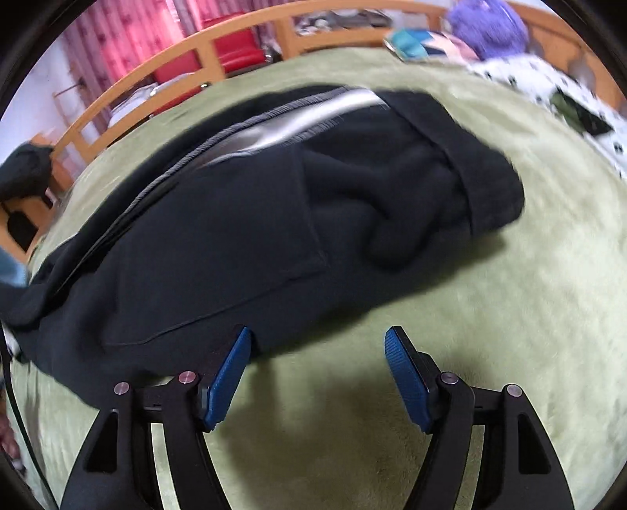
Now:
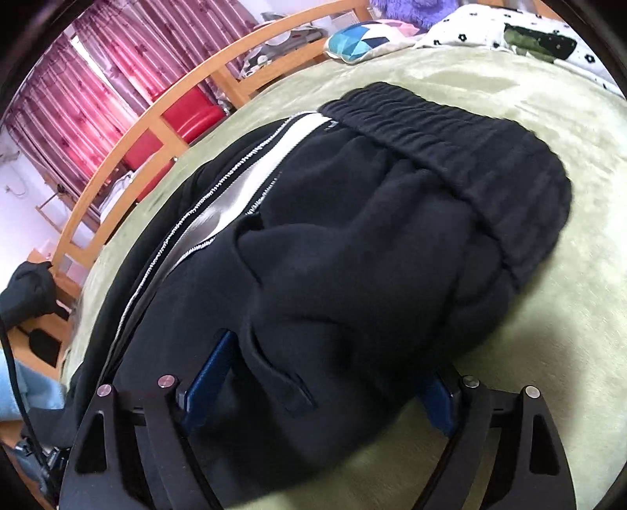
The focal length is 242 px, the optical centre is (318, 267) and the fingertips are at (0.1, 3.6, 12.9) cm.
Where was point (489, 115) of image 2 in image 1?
[496, 145]
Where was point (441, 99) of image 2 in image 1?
[463, 119]
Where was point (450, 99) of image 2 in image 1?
[471, 122]
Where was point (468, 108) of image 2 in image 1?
[481, 134]
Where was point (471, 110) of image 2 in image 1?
[483, 136]
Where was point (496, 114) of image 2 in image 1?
[500, 145]
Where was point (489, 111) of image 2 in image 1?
[496, 141]
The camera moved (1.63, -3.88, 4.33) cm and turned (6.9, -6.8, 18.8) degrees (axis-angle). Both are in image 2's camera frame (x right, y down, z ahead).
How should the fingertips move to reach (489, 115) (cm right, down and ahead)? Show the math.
Same point in image 1: (496, 145)
Lens distortion: too large to triangulate
Depth ~ 14.8 cm
Right of the camera ~ 16.0 cm
Down from the camera ~ -14.1 cm
From the fingertips = (right, down, depth) - fingertips = (16.0, -14.1, 14.8) - (0.1, 3.6, 12.9) = (15.9, -17.7, 1.9) cm
Between the fingers? no
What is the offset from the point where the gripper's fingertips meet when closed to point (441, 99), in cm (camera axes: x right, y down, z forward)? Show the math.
Same point in image 1: (463, 119)
Lens distortion: too large to triangulate
Depth ~ 19.3 cm
Right of the camera ~ 13.6 cm
Down from the camera ~ -18.6 cm
From the fingertips = (right, down, depth) - fingertips = (13.6, -18.6, 19.3) - (0.1, 3.6, 12.9) = (13.5, -22.2, 6.4) cm
Between the fingers? no
